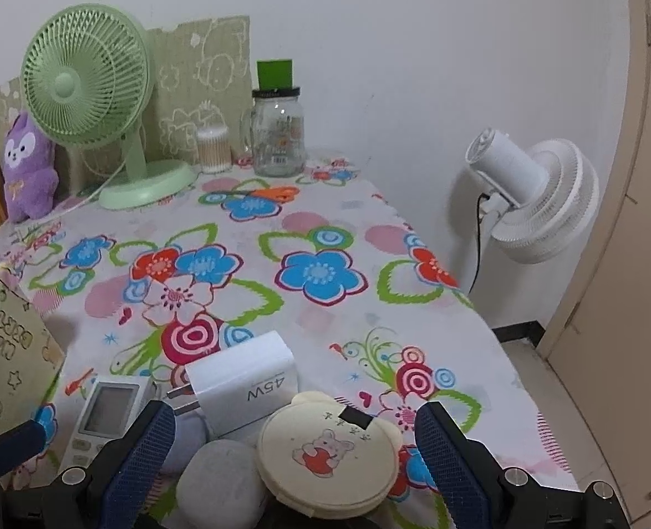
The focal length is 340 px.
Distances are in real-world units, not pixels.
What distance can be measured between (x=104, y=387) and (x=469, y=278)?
954mm

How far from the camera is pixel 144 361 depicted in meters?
0.215

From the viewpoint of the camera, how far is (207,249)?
0.341 metres

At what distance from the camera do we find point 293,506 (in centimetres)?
12.0

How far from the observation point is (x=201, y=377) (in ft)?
0.514

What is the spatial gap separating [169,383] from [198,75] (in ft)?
1.785

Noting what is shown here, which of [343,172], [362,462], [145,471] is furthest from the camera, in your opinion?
[343,172]

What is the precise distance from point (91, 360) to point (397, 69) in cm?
67.7

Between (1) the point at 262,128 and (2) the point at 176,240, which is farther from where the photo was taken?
(1) the point at 262,128

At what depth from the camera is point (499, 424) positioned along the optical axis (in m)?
0.183

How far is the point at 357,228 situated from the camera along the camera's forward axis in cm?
38.3

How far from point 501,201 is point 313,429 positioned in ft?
2.017

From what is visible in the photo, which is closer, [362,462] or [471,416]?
[362,462]

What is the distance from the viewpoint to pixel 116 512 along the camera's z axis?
54 millimetres

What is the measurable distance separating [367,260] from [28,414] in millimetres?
318

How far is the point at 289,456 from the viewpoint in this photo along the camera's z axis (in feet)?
0.465

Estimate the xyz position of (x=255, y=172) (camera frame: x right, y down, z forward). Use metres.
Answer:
(-0.108, -0.149, 0.528)

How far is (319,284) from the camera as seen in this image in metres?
0.296

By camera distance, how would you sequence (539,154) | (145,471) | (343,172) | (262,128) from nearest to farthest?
(145,471), (262,128), (343,172), (539,154)

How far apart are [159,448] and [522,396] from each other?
0.227 meters

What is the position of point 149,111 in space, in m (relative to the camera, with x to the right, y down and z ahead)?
(-0.311, -0.297, 0.528)

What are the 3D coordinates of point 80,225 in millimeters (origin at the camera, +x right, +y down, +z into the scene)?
(-357, -71, 409)

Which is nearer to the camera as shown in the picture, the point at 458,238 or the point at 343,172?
the point at 343,172
